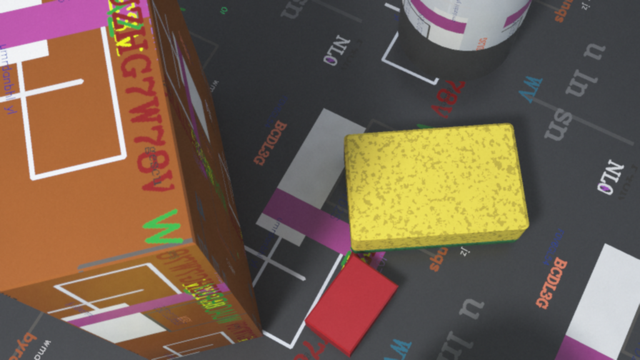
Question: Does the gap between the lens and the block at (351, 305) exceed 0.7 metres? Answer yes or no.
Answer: No.

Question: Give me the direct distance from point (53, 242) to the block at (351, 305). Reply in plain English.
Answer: About 0.212 metres, straight-line.

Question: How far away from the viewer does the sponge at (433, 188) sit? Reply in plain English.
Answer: Depth: 0.424 metres.

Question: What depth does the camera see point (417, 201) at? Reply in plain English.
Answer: The camera is 0.422 metres from point (417, 201).

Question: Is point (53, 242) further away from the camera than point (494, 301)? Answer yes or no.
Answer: No.

